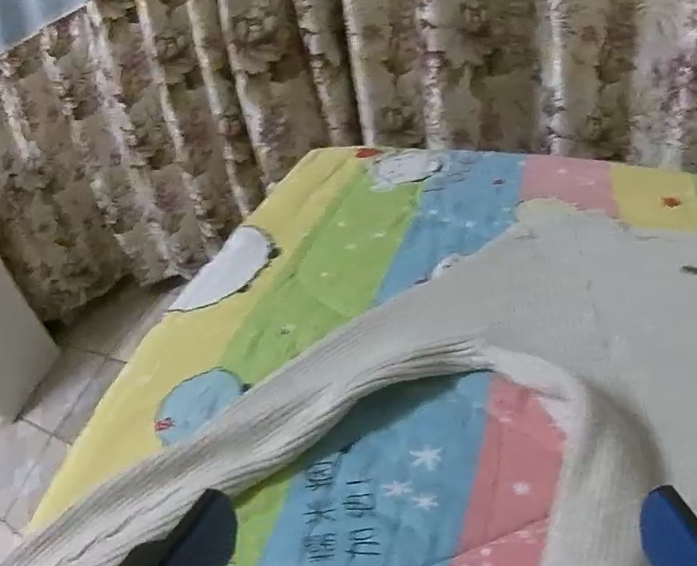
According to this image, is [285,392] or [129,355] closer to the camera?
[285,392]

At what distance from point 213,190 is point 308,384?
2.872 ft

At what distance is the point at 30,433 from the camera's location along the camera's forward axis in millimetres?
1208

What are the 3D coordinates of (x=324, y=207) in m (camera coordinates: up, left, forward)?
(0.090, 0.029, 0.586)

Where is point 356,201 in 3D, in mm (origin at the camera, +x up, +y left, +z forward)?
(97, -8, 583)

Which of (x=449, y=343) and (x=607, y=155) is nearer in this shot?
(x=449, y=343)

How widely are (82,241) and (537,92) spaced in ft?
4.59

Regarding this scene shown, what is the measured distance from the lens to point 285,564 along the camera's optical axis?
0.834ft

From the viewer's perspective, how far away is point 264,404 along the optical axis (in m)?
0.33

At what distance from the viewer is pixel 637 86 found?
2.308ft

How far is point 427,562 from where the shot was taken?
0.24 metres

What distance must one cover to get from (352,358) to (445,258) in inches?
6.32

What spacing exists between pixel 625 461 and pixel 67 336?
1731 millimetres

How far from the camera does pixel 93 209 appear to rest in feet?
4.70

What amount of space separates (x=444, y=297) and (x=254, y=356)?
6.54 inches

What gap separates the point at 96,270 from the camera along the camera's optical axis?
1.53 meters

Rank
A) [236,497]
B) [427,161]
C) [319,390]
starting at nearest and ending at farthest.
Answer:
[236,497] → [319,390] → [427,161]

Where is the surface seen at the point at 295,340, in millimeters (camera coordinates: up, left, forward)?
(-48, 45, 411)

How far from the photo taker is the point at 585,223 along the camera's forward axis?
17.92 inches

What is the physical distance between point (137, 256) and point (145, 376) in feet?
3.93

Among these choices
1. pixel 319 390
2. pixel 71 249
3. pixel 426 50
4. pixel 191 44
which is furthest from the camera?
pixel 71 249

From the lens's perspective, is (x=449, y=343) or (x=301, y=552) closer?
(x=301, y=552)

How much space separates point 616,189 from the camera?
0.52 meters
